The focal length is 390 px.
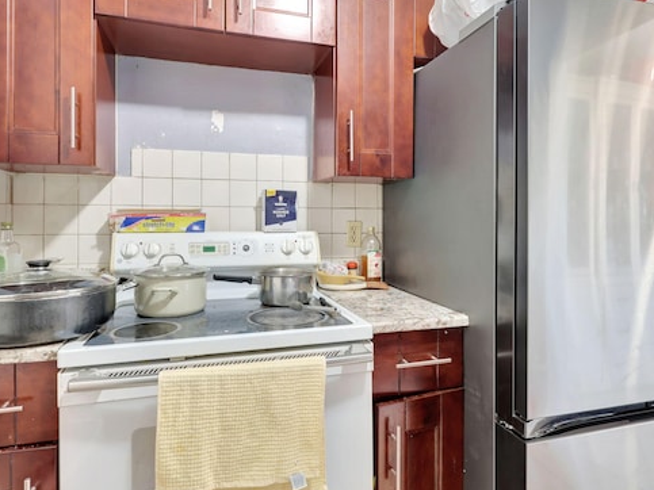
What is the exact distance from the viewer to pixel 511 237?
1076 mm

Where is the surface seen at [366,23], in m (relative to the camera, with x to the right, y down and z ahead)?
(0.15, -0.87, 1.48)

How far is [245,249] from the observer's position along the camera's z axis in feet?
5.23

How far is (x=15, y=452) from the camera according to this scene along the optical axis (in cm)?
91

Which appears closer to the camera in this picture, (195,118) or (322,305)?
(322,305)

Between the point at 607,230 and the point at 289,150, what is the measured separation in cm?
127

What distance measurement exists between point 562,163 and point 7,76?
5.51ft

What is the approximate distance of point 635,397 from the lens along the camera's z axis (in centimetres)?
112

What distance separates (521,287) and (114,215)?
1.44 meters

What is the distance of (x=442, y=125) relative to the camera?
4.60 ft

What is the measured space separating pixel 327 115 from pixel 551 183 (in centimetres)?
91

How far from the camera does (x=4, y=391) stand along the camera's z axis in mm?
912

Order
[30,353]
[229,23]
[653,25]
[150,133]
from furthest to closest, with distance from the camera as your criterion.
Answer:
[150,133] > [229,23] > [653,25] > [30,353]

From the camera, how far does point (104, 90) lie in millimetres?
1428

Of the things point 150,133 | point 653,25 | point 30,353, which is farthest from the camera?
point 150,133

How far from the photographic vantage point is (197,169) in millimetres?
1694

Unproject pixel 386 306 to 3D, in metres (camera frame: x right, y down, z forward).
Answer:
(0.22, 0.22, 1.42)

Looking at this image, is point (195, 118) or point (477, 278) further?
point (195, 118)

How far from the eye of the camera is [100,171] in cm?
144

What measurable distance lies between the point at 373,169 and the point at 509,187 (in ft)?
1.92

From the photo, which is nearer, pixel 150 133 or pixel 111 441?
pixel 111 441

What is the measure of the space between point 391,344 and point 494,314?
0.32 m

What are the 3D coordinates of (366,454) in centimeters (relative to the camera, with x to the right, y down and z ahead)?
(11, 59, 112)
